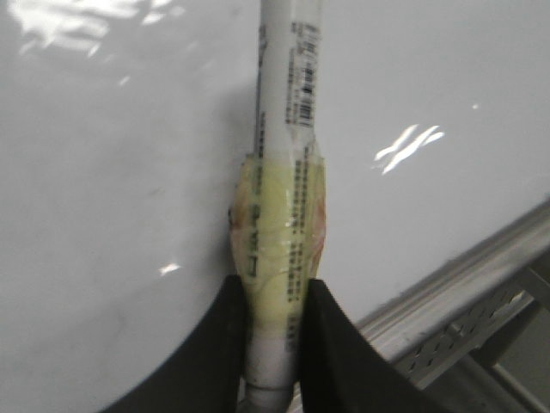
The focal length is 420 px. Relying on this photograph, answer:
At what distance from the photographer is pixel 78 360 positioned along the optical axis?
0.411 feet

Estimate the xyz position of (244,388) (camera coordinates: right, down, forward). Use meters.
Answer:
(-0.007, 0.048, 0.103)

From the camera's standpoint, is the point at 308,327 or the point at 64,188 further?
the point at 64,188

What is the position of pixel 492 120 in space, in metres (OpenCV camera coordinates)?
(0.094, -0.030, 0.185)

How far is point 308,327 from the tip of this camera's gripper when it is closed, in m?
0.023

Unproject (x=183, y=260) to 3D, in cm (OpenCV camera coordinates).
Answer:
(-2.9, 2.3, 13.6)

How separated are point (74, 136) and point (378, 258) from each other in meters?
0.113

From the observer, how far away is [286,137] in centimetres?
9.7

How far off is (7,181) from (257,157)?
0.073 meters

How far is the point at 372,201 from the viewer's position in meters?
0.162

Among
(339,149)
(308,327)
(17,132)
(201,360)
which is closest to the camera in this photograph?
(201,360)

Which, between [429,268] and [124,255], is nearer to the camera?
[124,255]

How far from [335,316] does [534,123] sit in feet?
0.513

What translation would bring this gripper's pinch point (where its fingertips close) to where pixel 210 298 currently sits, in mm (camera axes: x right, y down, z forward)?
(-21, 2, 22)

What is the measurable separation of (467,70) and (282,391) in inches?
5.84

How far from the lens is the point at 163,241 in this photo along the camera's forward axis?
134 millimetres

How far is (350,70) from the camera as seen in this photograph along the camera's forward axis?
16.0cm

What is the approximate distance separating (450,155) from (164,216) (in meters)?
0.118

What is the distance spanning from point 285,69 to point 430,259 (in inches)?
4.34

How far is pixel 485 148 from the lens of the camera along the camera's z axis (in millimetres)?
183

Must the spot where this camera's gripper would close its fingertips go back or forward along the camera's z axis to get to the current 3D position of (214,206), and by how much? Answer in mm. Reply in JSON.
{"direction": "forward", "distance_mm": 24}

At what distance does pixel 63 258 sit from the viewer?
0.124 meters

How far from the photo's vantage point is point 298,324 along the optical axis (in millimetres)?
103

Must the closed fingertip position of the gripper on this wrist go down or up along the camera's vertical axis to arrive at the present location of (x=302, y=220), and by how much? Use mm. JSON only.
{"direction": "up", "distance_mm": 26}

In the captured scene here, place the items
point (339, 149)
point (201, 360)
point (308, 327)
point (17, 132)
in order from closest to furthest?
point (201, 360), point (308, 327), point (17, 132), point (339, 149)

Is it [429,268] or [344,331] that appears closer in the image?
[344,331]

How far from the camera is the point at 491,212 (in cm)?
18.3
